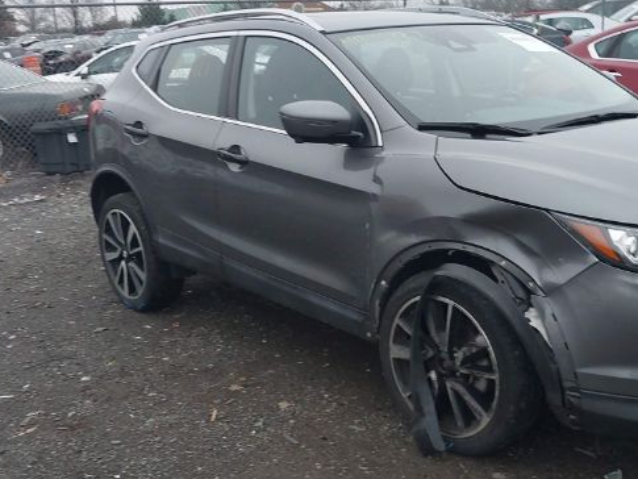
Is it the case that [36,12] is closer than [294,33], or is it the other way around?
[294,33]

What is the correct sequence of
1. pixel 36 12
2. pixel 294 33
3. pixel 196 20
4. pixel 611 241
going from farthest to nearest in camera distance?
pixel 36 12, pixel 196 20, pixel 294 33, pixel 611 241

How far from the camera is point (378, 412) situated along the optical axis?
408 cm

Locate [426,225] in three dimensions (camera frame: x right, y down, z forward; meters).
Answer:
(0.42, -0.05, 3.48)

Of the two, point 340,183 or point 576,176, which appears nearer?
point 576,176

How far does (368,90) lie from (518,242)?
1.10m

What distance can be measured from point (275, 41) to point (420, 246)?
1526mm

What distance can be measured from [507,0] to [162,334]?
1334 cm

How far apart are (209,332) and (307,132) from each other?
192cm

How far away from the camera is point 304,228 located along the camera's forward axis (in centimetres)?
411

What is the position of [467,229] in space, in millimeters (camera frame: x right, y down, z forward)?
(561, -37, 3346)

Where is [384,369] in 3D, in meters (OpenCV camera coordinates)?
(0.28, 0.55, 3.81)

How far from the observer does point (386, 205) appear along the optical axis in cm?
366

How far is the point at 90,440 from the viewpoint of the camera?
13.5 ft

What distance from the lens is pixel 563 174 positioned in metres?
3.22

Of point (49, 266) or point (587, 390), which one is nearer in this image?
point (587, 390)

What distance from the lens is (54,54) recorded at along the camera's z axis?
14.1m

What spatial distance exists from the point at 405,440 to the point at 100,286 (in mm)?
3228

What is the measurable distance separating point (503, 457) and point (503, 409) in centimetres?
33

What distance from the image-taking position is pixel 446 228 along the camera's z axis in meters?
3.41

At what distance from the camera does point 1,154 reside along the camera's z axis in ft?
36.2

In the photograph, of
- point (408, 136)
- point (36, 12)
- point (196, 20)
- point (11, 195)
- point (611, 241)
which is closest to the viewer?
point (611, 241)

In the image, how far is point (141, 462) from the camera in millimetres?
3871
